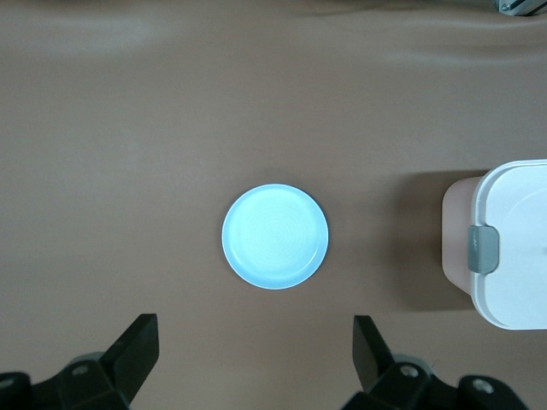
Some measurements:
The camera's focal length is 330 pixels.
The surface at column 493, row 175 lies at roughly 45 centimetres from the camera.
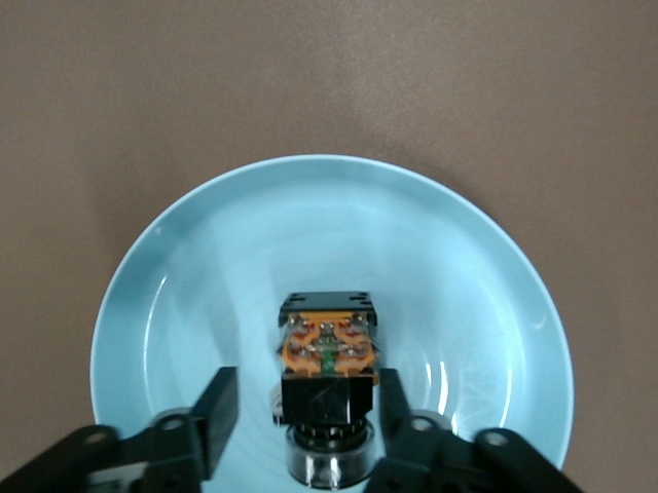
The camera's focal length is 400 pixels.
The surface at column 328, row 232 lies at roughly 16 centimetres from the camera.
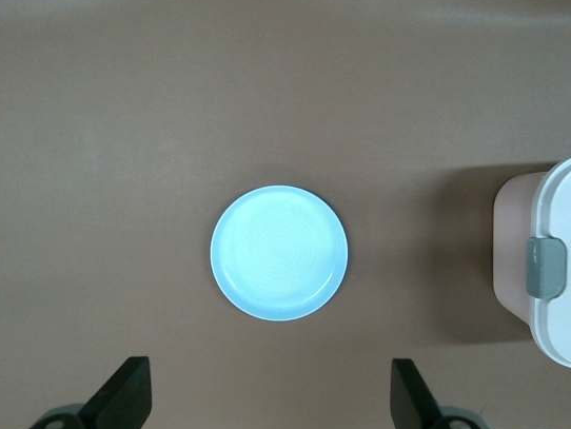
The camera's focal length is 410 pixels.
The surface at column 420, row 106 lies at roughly 55 centimetres from the camera.
